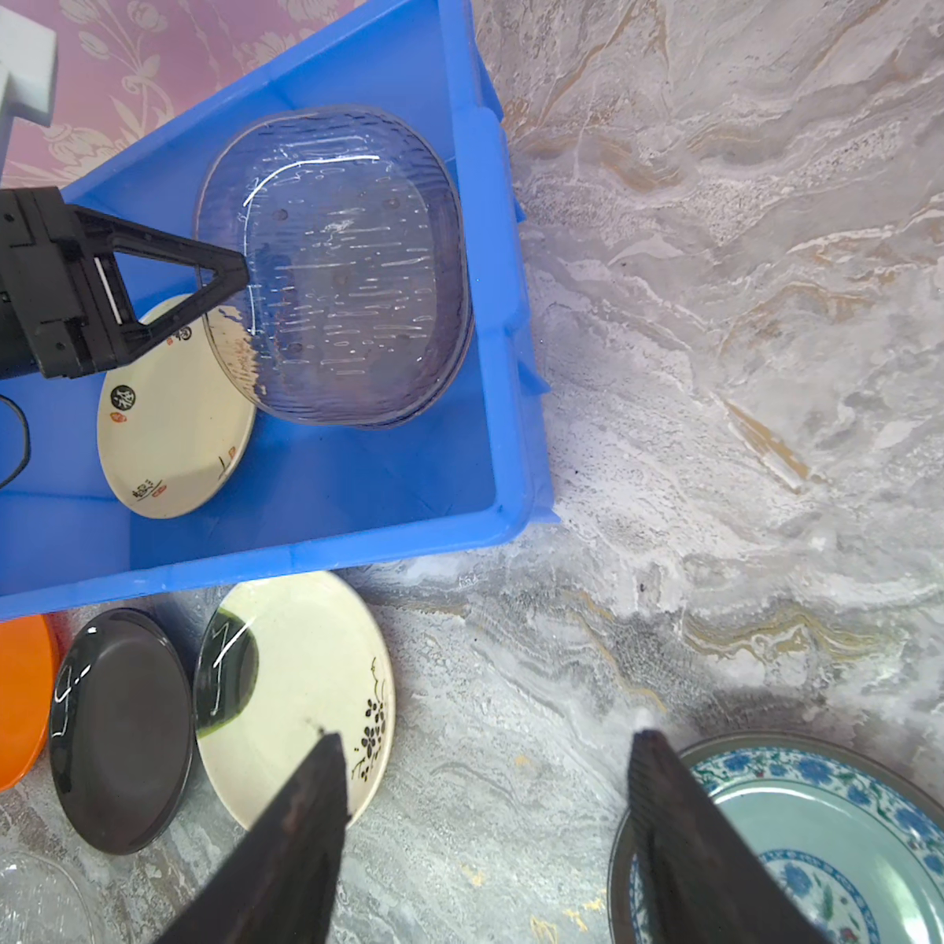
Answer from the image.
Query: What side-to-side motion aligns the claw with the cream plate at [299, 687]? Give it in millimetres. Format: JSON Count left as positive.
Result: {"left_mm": 117}
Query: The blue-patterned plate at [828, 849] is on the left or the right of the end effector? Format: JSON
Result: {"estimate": "right"}
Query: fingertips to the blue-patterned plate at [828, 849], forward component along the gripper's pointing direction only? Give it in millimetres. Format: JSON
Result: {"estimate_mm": 69}
